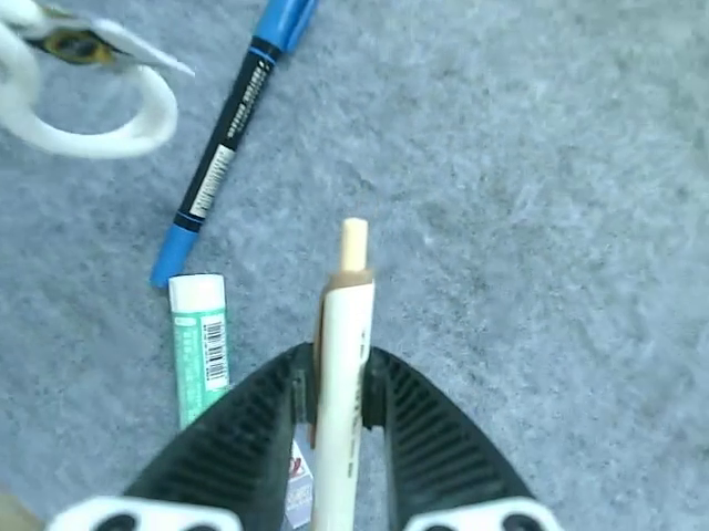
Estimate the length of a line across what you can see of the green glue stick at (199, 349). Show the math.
Physical span ≈ 1.9 cm
Edge pixels: (173, 352), (226, 348)
Span in pixels = √((226 - 173)² + (352 - 348)²) = 53 px
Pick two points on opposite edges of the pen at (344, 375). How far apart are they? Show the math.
Physical span ≈ 1.1 cm
Edge pixels: (317, 372), (362, 377)
Span in pixels = √((362 - 317)² + (377 - 372)²) = 45 px
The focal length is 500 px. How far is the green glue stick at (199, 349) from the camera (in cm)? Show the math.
Distance from the camera = focal length · physical span / span in pixels = 500 · 1.9 / 53 = 17.9 cm
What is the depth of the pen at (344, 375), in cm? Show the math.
Distance from the camera = focal length · physical span / span in pixels = 500 · 1.1 / 45 = 12.2 cm
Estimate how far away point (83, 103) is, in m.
0.196
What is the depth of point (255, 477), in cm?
8.4
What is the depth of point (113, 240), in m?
0.200
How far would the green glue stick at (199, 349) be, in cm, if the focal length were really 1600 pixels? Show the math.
Distance from the camera = focal length · physical span / span in pixels = 1600 · 1.9 / 53 = 57.4 cm
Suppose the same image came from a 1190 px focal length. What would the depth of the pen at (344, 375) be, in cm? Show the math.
Distance from the camera = focal length · physical span / span in pixels = 1190 · 1.1 / 45 = 29.1 cm
